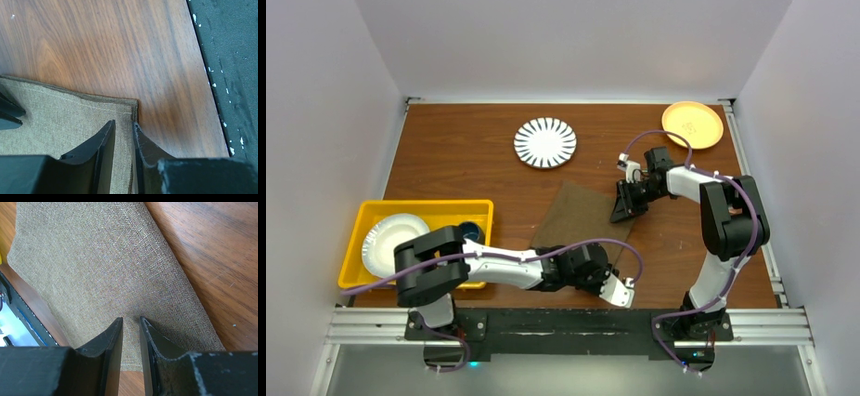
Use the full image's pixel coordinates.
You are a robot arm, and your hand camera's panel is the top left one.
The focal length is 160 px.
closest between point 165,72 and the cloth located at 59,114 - Point 165,72.
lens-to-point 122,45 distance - 16 cm.
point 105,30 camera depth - 17 cm.
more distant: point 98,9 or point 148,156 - Point 98,9.
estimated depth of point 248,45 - 12 cm.
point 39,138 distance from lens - 23 cm.
